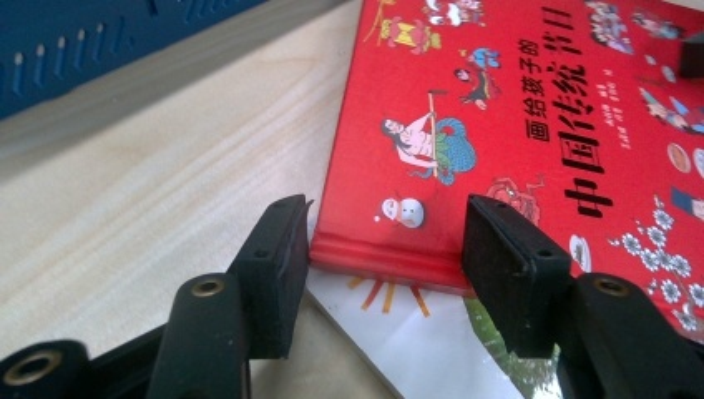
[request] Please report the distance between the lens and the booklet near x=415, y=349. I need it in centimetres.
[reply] 10 cm
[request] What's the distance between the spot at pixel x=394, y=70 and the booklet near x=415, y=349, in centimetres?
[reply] 10 cm
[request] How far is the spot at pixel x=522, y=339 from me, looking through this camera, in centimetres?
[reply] 7 cm
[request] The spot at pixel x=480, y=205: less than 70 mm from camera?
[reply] nope
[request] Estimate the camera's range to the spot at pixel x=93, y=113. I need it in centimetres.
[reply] 13 cm
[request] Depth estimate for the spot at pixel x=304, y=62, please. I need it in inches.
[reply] 6 in
